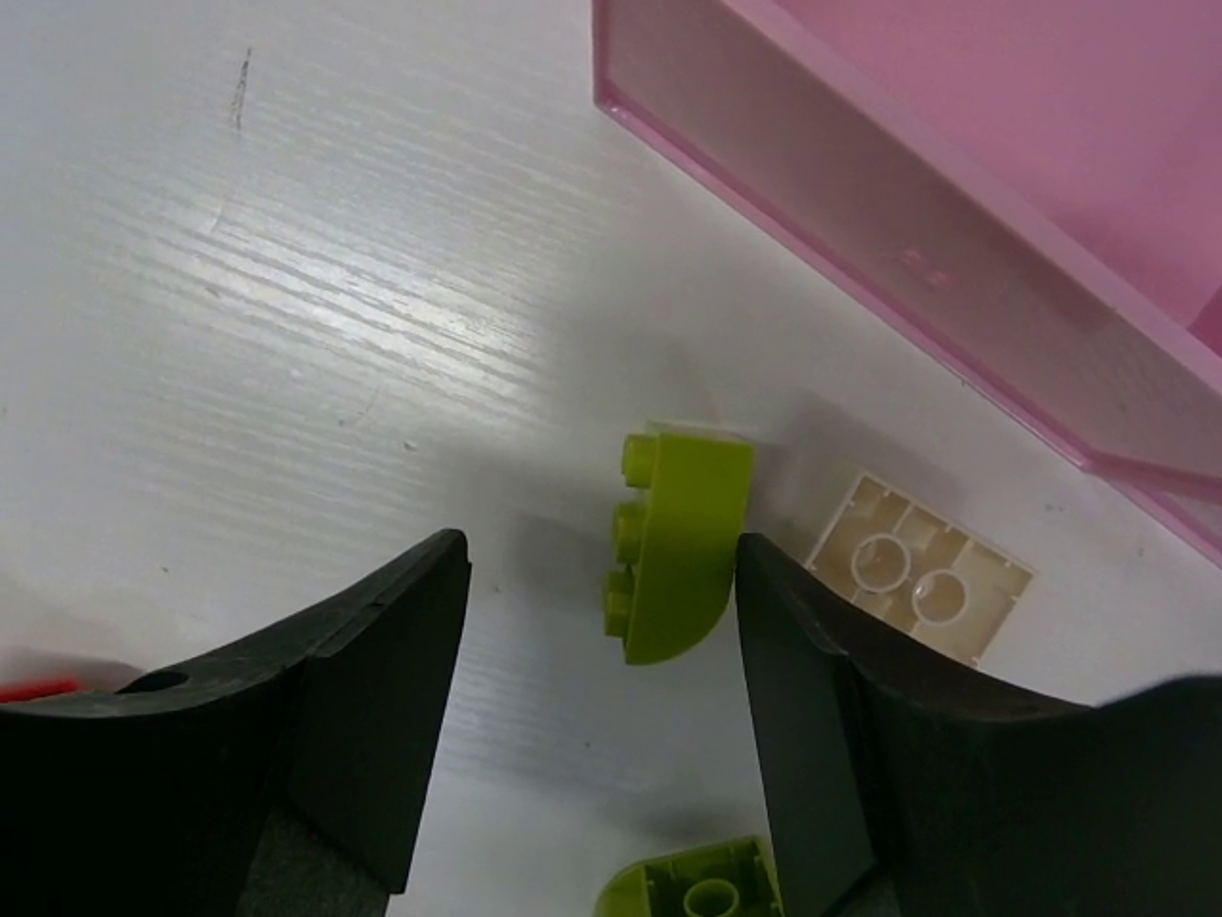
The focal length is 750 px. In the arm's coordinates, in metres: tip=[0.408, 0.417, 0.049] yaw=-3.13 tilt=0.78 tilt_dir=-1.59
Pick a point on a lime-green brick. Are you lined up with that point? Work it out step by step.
Lime-green brick: pixel (676, 535)
Where the gripper would land if lowered vertically: (600, 523)
Gap right in the image ≈ 0.015 m
Gap up in the image ≈ 0.003 m
Image right, in the arm's axes = (cos(yaw), sin(yaw)) = (cos(-3.13), sin(-3.13)) = (-1.000, -0.012)
Image up, in the arm's axes = (-sin(yaw), cos(yaw)) = (0.012, -1.000)
Move = gap right × image right + gap up × image up = 0.015 × (-1.000, -0.012) + 0.003 × (0.012, -1.000) = (-0.015, -0.003) m
New position = tip + move = (0.408, 0.417) + (-0.015, -0.003) = (0.393, 0.414) m
Distance to move = √((-0.015)² + (-0.003)²) = 0.015 m
Lined up (within 0.02 m)? 0.015 < 0.02, so yes
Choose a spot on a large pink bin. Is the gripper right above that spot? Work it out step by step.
Large pink bin: pixel (1089, 163)
Where the gripper would land if lowered vertically: (600, 523)
Gap right in the image ≈ 0.113 m
Gap up in the image ≈ 0.084 m
Image right, in the arm's axes = (cos(yaw), sin(yaw)) = (cos(-3.13), sin(-3.13)) = (-1.000, -0.012)
Image up, in the arm's axes = (-sin(yaw), cos(yaw)) = (0.012, -1.000)
Move = gap right × image right + gap up × image up = 0.113 × (-1.000, -0.012) + 0.084 × (0.012, -1.000) = (-0.112, -0.085) m
New position = tip + move = (0.408, 0.417) + (-0.112, -0.085) = (0.296, 0.332) m
Distance to move = √((-0.112)² + (-0.085)²) = 0.141 m
Lined up (within 0.02 m)? 0.141 ≥ 0.02, so no
